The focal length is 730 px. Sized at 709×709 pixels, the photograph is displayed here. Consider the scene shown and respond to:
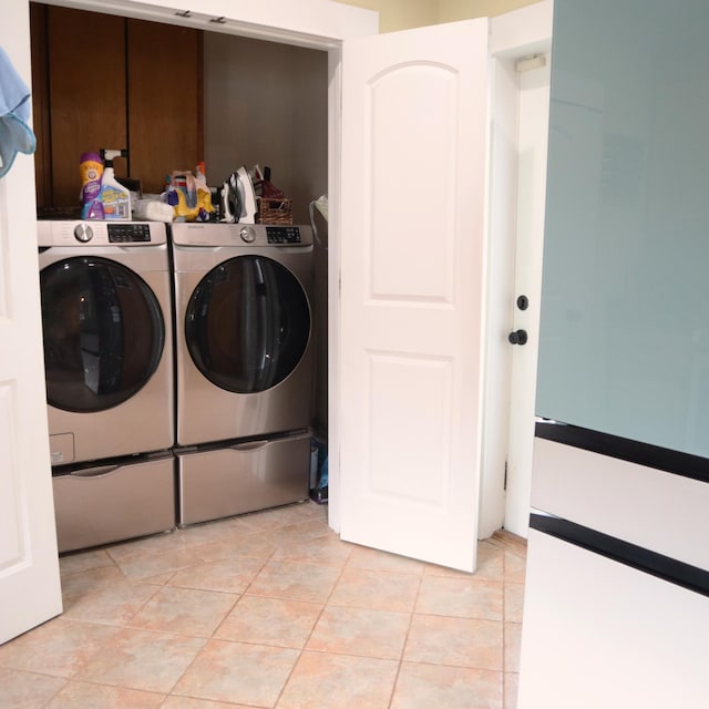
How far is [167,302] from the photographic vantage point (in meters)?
2.93

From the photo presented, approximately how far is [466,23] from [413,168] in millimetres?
511

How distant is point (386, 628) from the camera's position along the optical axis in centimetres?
234

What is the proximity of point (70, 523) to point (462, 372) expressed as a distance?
5.30 ft

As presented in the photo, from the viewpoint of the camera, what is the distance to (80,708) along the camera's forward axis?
1929 millimetres

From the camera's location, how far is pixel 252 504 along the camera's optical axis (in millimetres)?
3279

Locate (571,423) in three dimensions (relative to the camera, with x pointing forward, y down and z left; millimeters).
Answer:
(1271, 121, -379)

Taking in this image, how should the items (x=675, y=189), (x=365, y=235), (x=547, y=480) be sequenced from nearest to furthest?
1. (x=675, y=189)
2. (x=547, y=480)
3. (x=365, y=235)

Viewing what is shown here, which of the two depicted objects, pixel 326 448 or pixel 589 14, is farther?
pixel 326 448

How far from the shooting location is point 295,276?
10.7 ft

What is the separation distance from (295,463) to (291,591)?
0.85 metres

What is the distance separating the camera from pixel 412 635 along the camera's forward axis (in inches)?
90.7

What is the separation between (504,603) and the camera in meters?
2.51

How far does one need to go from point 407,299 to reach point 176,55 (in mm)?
1782

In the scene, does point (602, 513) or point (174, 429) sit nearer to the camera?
point (602, 513)

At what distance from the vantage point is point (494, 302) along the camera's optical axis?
287 centimetres

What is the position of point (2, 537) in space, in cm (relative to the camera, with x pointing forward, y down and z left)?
(220, 56, 107)

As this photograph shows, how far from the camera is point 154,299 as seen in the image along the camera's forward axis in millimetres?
2893

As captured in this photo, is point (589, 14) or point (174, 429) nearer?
point (589, 14)

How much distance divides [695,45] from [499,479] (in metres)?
2.23

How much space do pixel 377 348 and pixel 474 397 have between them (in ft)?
1.42

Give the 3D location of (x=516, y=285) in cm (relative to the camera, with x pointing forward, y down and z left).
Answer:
(293, -28, -66)

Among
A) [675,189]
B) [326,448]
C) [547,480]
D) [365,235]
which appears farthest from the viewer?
[326,448]
